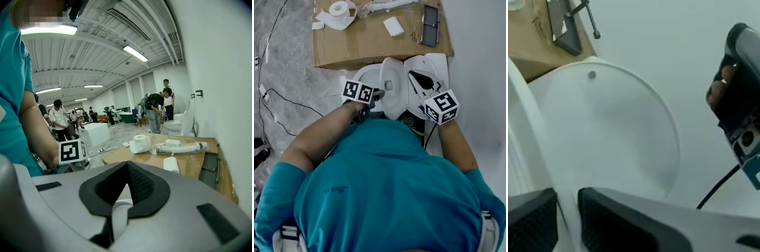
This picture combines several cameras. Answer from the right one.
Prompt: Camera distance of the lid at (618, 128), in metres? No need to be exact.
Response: 0.33 metres.

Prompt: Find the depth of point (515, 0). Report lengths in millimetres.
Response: 226 millimetres.

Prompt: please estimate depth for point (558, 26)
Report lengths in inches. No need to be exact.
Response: 14 inches.

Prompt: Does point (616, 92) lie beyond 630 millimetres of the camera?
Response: No.

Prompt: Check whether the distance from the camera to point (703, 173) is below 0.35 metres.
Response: No.

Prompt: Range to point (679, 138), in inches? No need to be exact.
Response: 12 inches.

